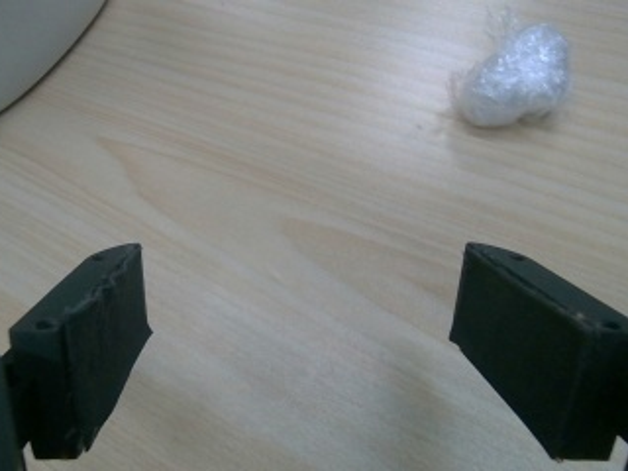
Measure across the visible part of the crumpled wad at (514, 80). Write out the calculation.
Physical size ≈ 4.8 cm
Opposite edges: (480, 126), (554, 30)
Size in pixels = √((554 - 480)² + (126 - 30)²) = 121 px
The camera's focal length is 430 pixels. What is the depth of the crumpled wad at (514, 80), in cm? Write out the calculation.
Depth = focal length × physical size / size in pixels = 430 × 4.8 / 121 = 17.1 cm
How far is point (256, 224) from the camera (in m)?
0.15
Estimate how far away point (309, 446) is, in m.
0.11
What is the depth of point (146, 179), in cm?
16.4
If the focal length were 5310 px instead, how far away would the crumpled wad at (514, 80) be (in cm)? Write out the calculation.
Depth = focal length × physical size / size in pixels = 5310 × 4.8 / 121 = 210.6 cm
